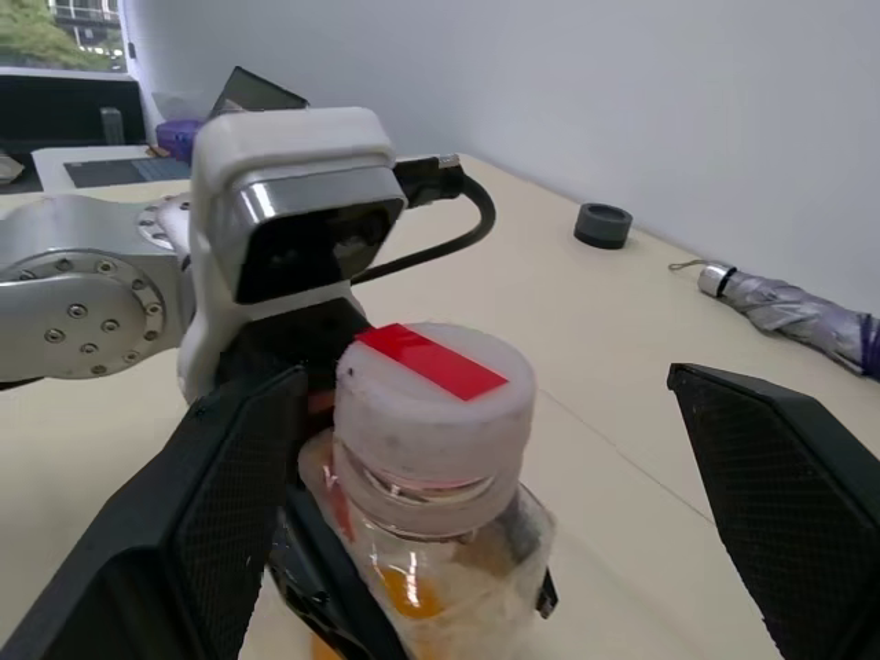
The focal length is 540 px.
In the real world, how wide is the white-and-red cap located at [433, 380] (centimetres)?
3.9 cm.
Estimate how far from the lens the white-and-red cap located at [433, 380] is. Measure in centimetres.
10.6 cm.
